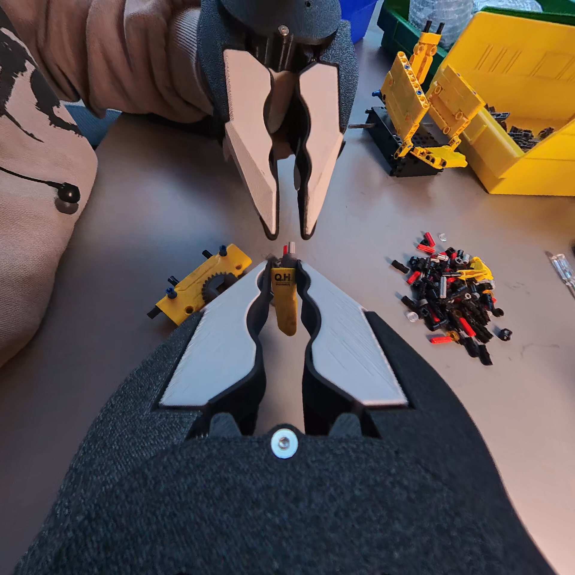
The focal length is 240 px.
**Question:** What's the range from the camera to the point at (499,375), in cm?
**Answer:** 19 cm

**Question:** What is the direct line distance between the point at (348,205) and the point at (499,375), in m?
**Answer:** 0.20 m

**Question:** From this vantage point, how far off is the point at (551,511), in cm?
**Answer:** 15 cm

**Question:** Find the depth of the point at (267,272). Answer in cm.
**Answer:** 12 cm

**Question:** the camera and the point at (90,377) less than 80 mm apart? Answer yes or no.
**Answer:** No

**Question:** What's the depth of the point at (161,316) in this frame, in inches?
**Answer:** 7 in

